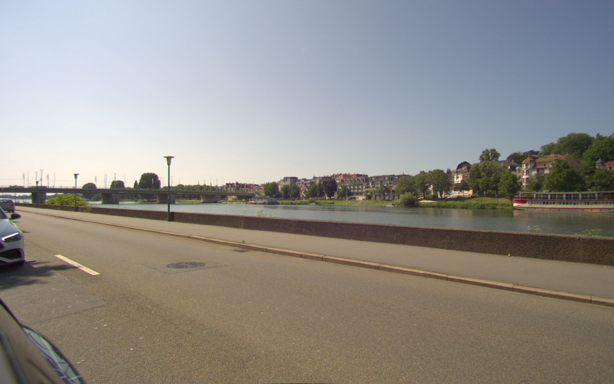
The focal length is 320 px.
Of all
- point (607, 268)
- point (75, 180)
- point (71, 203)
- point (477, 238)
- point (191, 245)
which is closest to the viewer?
point (607, 268)

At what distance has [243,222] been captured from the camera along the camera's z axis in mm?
14983

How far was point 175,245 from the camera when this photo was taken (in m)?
10.7

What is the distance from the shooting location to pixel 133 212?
23.7m

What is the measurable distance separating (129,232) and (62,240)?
11.4 feet

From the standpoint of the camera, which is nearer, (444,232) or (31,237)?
(444,232)

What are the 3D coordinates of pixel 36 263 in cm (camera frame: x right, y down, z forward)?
(-607, 160, 728)

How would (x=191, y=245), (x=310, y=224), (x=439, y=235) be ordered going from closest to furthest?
(x=439, y=235) → (x=191, y=245) → (x=310, y=224)

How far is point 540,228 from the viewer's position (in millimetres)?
8616

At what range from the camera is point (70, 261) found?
24.1 ft

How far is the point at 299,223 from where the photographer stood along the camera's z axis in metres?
12.6

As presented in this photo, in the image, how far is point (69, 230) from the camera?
1555 centimetres

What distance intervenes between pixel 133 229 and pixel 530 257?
16336 mm

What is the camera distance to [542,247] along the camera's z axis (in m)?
7.53

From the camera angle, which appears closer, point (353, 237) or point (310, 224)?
point (353, 237)

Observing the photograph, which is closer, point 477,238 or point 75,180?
point 477,238

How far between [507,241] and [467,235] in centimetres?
90

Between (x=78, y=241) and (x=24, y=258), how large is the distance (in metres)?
3.73

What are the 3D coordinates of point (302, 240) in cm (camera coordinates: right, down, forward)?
(1, 169, 1120)

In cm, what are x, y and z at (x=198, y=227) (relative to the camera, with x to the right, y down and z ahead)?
(-541, 183, 1660)

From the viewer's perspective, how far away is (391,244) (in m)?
10.0

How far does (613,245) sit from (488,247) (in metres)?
2.34

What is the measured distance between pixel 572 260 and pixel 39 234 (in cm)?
1854
